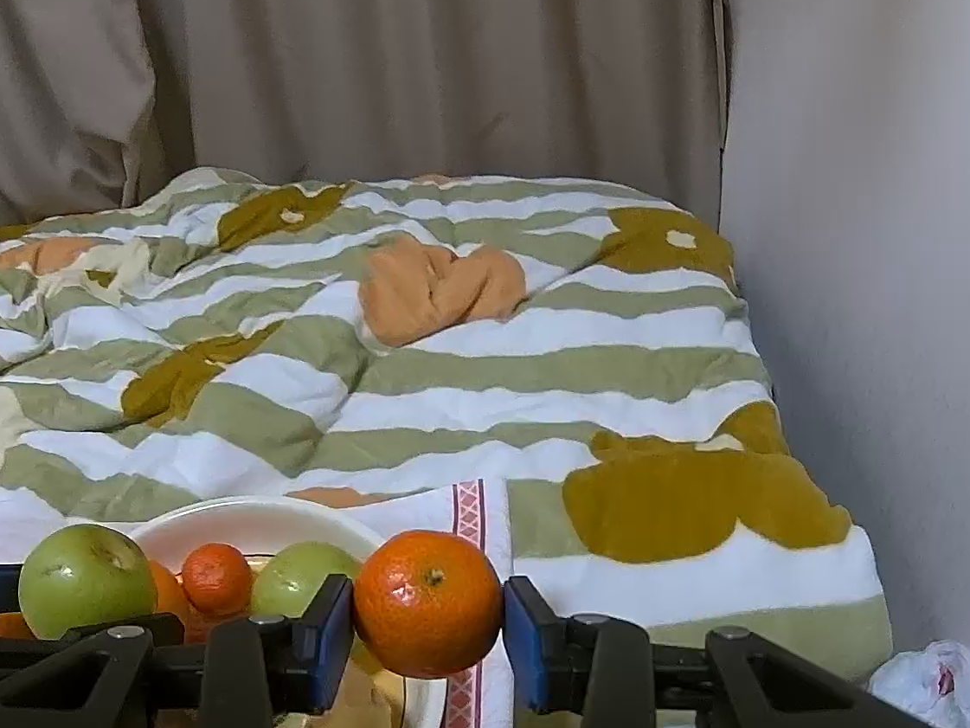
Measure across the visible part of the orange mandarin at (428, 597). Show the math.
Physical size ≈ 3.1 cm
Edges: (428, 531), (428, 679)
Apparent size = 679 − 531 = 148 px
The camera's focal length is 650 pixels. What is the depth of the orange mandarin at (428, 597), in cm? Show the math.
Depth = focal length × physical size ÷ apparent size = 650 × 3.1 ÷ 148 = 13.6 cm
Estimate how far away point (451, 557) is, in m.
0.132
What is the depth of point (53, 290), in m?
0.918
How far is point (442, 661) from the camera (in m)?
0.125
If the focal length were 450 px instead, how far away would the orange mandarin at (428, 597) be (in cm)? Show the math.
Depth = focal length × physical size ÷ apparent size = 450 × 3.1 ÷ 148 = 9.4 cm
